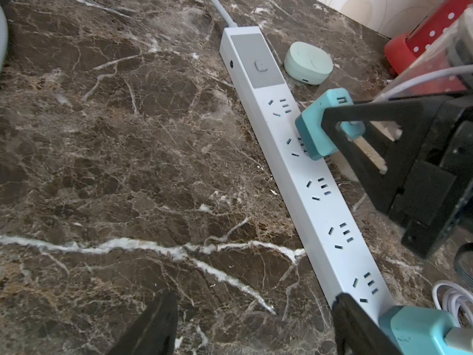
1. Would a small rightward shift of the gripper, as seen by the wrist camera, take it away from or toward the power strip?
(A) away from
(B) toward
B
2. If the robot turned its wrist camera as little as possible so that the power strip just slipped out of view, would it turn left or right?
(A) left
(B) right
A
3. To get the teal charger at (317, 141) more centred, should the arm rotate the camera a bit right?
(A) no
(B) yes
B
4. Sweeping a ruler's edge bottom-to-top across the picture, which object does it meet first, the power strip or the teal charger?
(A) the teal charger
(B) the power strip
B
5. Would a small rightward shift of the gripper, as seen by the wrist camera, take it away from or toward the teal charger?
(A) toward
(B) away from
A
